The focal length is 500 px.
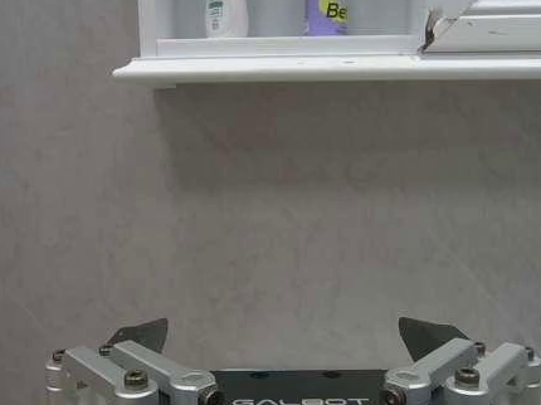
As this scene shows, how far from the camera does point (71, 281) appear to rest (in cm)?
66.1

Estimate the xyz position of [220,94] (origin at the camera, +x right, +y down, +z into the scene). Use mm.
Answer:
(-60, -130, 603)

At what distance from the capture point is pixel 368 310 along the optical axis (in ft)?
2.090

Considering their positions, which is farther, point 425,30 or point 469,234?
point 469,234

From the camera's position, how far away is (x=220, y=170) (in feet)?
2.032

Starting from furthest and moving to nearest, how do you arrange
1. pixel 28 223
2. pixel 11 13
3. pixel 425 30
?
pixel 28 223 > pixel 11 13 > pixel 425 30

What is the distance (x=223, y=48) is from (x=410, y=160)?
26.0cm

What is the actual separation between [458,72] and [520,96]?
157mm

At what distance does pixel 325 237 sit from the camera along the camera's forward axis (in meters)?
0.624

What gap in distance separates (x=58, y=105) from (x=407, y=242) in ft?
1.540

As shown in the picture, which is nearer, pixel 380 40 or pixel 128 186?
pixel 380 40

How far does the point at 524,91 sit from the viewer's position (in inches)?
22.71

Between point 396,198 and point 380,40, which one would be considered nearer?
point 380,40

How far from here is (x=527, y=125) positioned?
0.583 m

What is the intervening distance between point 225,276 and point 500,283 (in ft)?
1.129

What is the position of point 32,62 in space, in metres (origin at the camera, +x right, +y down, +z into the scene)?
(-0.298, -0.176, 0.614)

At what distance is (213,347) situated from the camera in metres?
0.663

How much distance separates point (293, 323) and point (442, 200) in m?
0.244

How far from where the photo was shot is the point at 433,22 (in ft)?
1.529

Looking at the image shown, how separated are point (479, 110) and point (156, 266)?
44.2 centimetres

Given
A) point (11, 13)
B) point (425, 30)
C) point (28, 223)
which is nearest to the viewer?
point (425, 30)

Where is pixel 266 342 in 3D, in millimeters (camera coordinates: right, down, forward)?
(-6, 187, 656)

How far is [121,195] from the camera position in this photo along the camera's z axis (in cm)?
63.5
